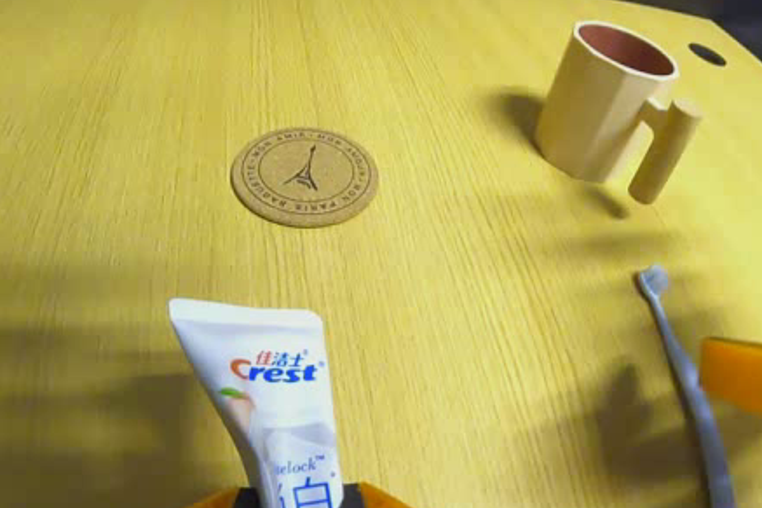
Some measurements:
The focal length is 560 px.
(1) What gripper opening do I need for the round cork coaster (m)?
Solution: 0.091 metres.
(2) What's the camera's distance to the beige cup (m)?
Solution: 0.288 metres.
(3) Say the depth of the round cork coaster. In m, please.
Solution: 0.346 metres.
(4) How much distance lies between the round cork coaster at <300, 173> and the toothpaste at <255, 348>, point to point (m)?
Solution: 0.230 metres.
